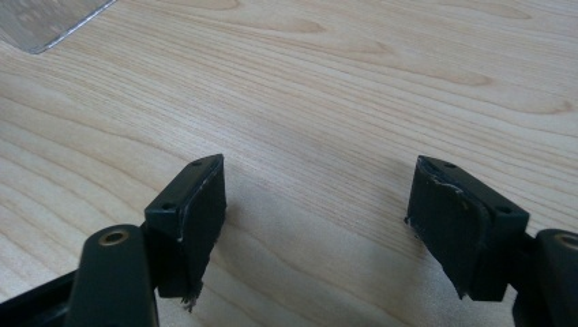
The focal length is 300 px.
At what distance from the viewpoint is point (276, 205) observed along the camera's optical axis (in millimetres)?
108

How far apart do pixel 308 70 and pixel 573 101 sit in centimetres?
11.7

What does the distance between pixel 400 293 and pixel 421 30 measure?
0.130 metres

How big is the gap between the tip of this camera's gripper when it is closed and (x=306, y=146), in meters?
0.015

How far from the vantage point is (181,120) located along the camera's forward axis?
126 millimetres

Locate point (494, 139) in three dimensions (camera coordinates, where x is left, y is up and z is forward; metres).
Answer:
(-0.084, 0.010, 0.120)

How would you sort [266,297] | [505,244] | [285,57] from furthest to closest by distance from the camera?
[285,57] > [266,297] > [505,244]

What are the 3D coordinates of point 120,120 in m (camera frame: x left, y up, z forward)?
(0.072, 0.018, 0.127)

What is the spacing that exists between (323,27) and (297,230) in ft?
0.356

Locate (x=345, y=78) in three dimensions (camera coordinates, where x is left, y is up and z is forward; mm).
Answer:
(-26, 39, 137)

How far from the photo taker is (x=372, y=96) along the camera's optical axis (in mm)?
132

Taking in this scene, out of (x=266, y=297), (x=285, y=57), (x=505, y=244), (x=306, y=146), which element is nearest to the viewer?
(x=505, y=244)

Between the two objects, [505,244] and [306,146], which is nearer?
[505,244]

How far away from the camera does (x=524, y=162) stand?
0.115 m

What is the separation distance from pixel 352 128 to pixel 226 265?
72 mm

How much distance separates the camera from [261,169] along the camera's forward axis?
0.115 m

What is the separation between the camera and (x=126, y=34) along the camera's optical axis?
6.03 inches

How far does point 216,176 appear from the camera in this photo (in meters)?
0.083

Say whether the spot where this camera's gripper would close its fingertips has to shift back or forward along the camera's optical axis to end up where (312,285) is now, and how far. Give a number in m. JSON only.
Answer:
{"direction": "back", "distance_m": 0.018}

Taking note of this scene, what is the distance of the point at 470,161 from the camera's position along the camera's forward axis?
116 millimetres

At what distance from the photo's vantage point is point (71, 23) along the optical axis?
0.155 meters

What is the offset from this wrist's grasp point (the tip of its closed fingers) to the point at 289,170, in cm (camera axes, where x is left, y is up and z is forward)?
(0.8, 0.4, 0.2)

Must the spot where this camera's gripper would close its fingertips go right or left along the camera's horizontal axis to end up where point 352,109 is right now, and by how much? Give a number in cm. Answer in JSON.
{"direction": "right", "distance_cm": 1.9}

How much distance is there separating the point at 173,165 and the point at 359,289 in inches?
3.19

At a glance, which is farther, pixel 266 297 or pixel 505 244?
pixel 266 297

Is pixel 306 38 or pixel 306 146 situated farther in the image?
pixel 306 38

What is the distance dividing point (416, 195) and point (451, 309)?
0.125 ft
